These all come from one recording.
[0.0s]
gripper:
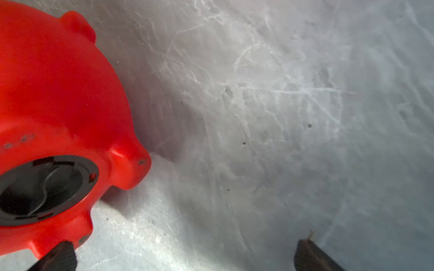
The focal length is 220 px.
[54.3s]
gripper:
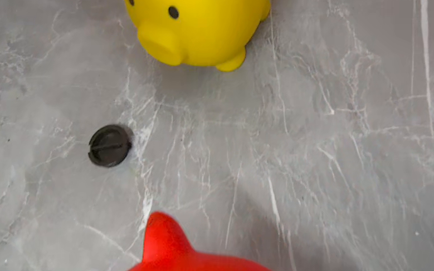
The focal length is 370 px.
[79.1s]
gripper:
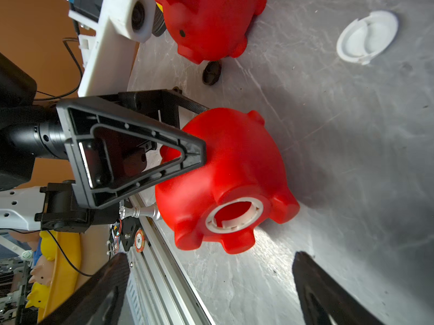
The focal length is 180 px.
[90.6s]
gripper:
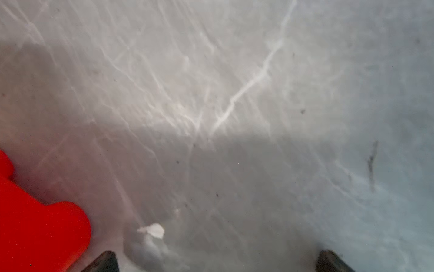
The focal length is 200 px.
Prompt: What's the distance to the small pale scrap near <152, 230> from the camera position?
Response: Roughly 10.1 centimetres

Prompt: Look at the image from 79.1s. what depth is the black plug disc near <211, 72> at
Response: Roughly 27.0 centimetres

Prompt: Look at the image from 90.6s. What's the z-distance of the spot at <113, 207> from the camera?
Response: Roughly 10.2 centimetres

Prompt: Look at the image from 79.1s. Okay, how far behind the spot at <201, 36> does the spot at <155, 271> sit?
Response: Roughly 11.1 centimetres

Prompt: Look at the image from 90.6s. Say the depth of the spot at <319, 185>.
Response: Roughly 9.3 centimetres

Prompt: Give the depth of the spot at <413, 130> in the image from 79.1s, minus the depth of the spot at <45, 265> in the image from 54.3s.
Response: -16.3 centimetres

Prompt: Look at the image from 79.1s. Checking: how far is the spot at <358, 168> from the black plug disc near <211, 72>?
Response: Roughly 21.6 centimetres

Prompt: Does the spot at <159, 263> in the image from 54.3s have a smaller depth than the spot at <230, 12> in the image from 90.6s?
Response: No

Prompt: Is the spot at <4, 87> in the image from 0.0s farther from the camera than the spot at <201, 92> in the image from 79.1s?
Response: No

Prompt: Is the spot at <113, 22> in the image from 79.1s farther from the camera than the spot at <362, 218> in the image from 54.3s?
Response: No

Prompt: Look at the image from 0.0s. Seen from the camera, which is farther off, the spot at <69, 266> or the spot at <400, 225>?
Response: The spot at <400, 225>

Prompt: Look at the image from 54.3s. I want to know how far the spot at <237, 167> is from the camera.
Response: Roughly 28.1 centimetres

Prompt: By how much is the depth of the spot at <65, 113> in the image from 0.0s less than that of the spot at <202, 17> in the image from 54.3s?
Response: 18.5 centimetres

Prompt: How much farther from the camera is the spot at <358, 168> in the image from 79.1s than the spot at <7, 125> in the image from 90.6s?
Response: 3.9 centimetres

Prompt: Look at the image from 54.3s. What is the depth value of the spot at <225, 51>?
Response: Roughly 28.6 centimetres

